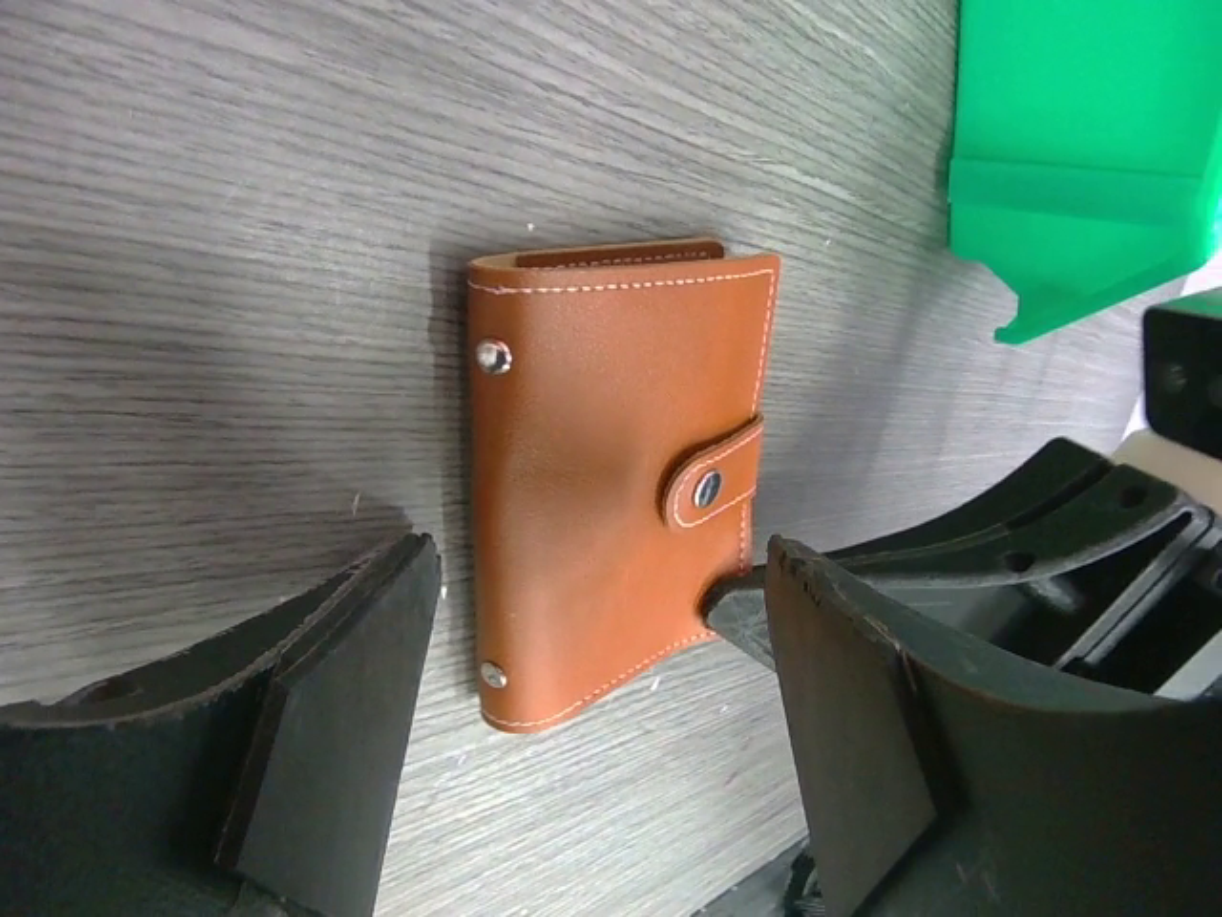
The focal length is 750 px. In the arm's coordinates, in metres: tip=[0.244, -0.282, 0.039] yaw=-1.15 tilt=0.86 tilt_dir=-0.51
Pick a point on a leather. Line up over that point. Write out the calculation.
Leather: at (625, 400)
Going straight down, the gripper lands at: (564, 537)
Gap right in the picture ≈ 0.015 m
Gap up in the picture ≈ 0.027 m
Picture right, in the arm's axes = (cos(yaw), sin(yaw)) = (cos(-1.15), sin(-1.15)) = (0.408, -0.913)
Picture up, in the arm's axes = (-sin(yaw), cos(yaw)) = (0.913, 0.408)
Move = gap right * picture right + gap up * picture up = 0.015 * (0.408, -0.913) + 0.027 * (0.913, 0.408) = (0.031, -0.003) m
Goal = tip + move = (0.244, -0.282) + (0.031, -0.003) = (0.275, -0.285) m
Distance to move = sqrt(0.031^2 + (-0.003)^2) = 0.031 m
Lined up before moving (within 0.02 m)? 0.031 >= 0.02, so no
